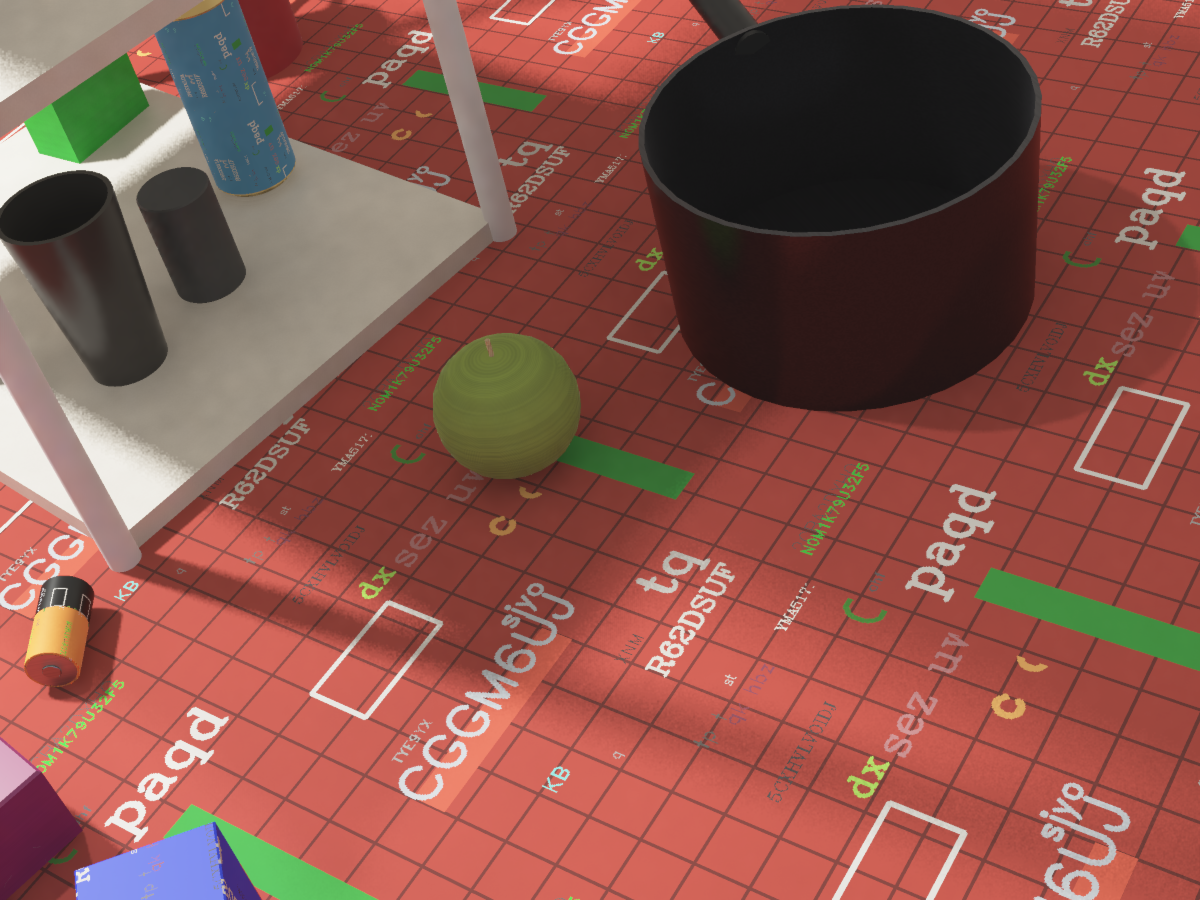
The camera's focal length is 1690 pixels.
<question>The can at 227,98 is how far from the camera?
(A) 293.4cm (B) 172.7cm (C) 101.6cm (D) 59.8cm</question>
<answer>C</answer>
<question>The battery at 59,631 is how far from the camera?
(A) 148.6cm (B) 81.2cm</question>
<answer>B</answer>
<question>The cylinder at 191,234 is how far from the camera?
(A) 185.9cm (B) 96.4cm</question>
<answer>B</answer>
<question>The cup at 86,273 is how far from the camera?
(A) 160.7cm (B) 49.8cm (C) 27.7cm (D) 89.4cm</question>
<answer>D</answer>
